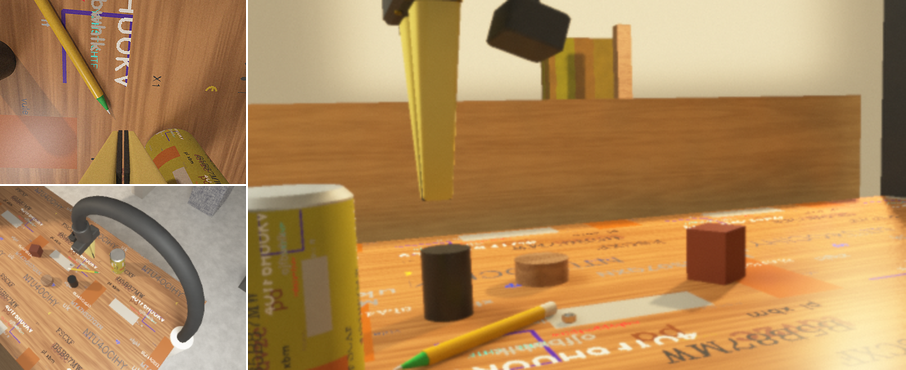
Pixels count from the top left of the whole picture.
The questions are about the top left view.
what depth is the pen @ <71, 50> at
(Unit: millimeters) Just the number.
176
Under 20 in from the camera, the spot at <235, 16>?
yes
